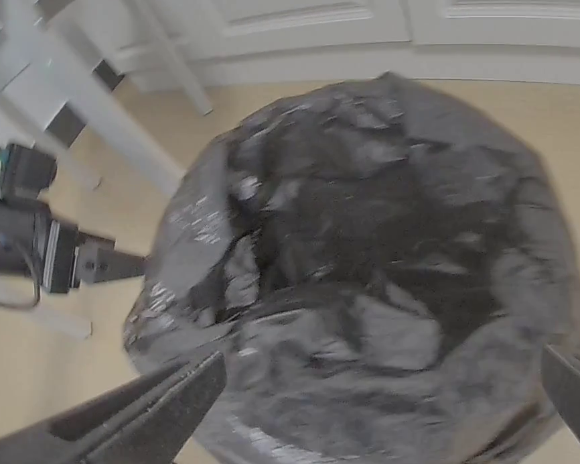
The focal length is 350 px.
Q1. what is distance of the spot at pixel [568, 166] to the camera
Roughly is fine. Don't use digits.
A1. Fourteen inches.

Q2. what is distance of the spot at pixel [71, 115] to the camera
Roughly is fine. Don't use digits.
A2. Thirty-nine inches.

Q3. what is distance of the spot at pixel [151, 91] to the camera
Roughly is fine. Don't use digits.
A3. Thirty-six inches.

Q4. what is distance of the spot at pixel [573, 175] to the camera
Roughly is fine. Don't use digits.
A4. Thirteen inches.

Q5. what is distance of the spot at pixel [428, 22] to the camera
Roughly is fine. Don't use digits.
A5. Sixteen inches.

Q6. what is distance of the spot at pixel [208, 165] to the camera
Roughly is fine. Don't use digits.
A6. Nine inches.

Q7. Let me know the depth of the spot at pixel [564, 96]. Roughly is fine. Don't use digits.
A7. Fifteen inches.

